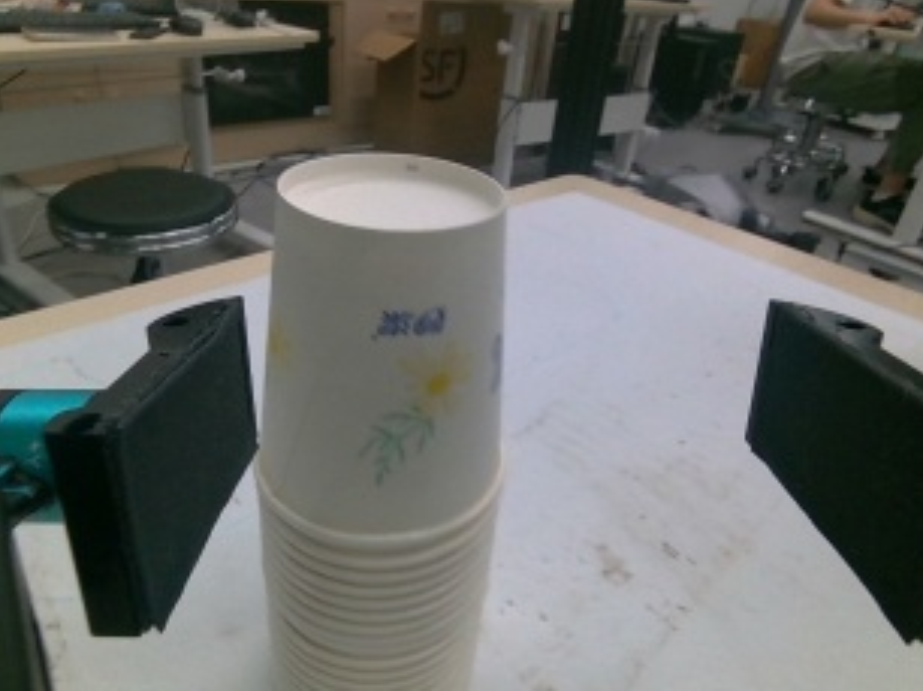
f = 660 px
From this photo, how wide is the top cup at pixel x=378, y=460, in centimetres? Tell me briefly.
The top cup at pixel x=378, y=460 has a width of 5.4 cm.
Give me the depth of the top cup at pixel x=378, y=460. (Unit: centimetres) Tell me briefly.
Along the camera's viewing axis, the top cup at pixel x=378, y=460 is 15.2 cm out.
